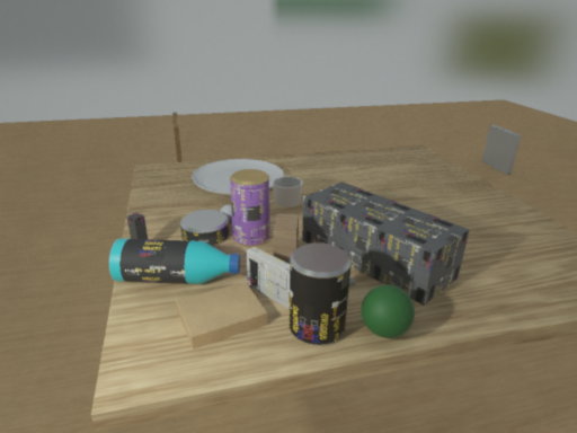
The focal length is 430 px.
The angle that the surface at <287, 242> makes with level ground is 90°.
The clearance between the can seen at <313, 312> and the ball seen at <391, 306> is 0.019m.
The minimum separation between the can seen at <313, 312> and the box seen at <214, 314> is 0.028m.
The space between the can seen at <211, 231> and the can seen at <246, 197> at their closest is 0.008m.
